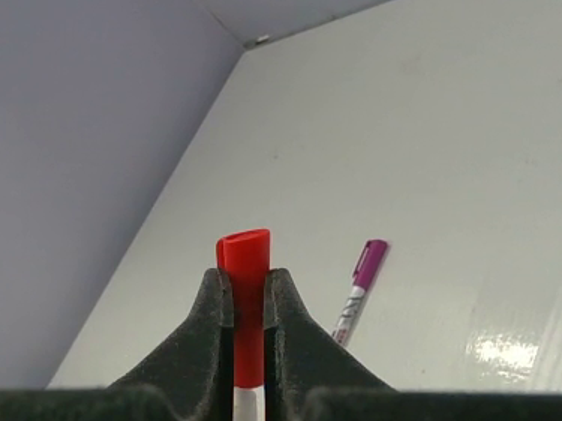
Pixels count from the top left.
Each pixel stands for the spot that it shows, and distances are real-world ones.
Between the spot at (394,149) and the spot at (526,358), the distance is 9.3 in.
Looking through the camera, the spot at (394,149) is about 20.4 in away.
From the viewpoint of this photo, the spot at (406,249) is 17.3 in away.
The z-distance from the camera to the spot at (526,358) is 13.0 in.
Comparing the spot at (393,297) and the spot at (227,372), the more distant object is the spot at (393,297).
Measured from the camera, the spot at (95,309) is 29.9 in away.
